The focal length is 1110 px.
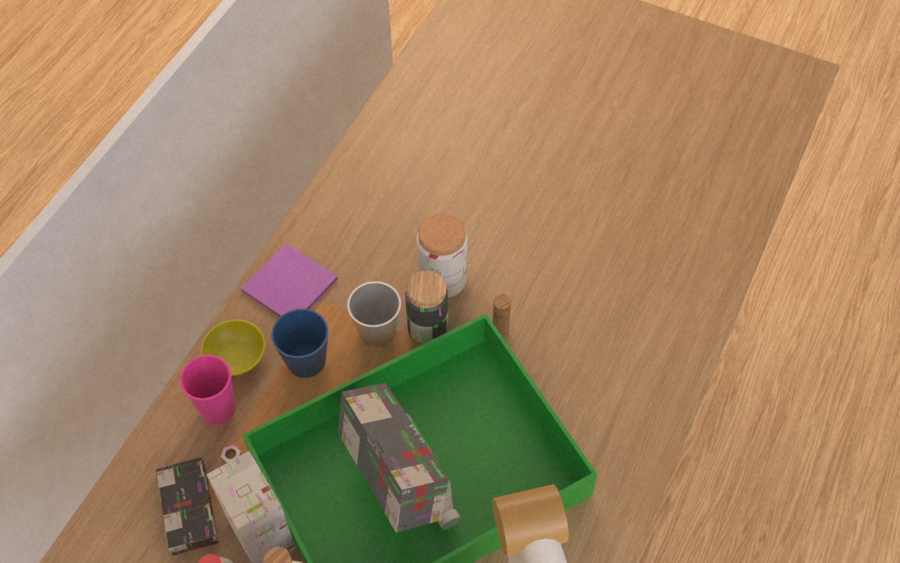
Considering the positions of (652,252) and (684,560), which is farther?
(684,560)

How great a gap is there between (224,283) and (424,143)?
57.5 cm

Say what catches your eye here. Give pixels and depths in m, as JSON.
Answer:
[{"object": "jar", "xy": [444, 250], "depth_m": 1.659}]

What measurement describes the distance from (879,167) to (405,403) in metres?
1.696

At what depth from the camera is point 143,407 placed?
213.6 centimetres

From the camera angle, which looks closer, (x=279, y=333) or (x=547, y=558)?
(x=547, y=558)

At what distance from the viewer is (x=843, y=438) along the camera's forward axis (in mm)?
2402

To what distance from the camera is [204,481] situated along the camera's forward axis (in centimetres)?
157.2

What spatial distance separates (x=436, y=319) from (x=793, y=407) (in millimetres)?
1129

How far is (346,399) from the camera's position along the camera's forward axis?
1.513 m

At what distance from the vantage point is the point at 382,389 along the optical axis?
1.541 metres

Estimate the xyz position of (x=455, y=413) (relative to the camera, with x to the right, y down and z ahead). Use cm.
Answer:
(0.9, 19.7, 165.4)

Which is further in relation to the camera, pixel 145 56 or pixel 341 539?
pixel 145 56

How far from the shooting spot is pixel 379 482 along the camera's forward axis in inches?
56.92

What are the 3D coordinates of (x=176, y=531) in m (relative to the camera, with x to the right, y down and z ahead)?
(-0.379, 0.346, 1.532)

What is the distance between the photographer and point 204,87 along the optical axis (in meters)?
1.898

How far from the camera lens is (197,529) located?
153.3 cm

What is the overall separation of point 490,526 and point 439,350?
27.4 centimetres
